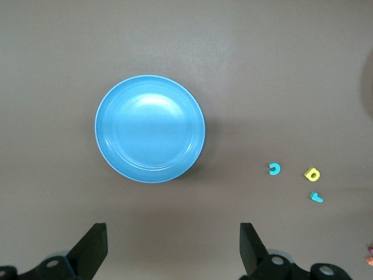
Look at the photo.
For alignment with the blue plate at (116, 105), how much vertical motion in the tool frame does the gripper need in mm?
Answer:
up 108 millimetres
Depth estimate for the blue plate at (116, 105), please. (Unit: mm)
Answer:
414 millimetres
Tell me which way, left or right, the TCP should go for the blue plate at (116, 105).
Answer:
left
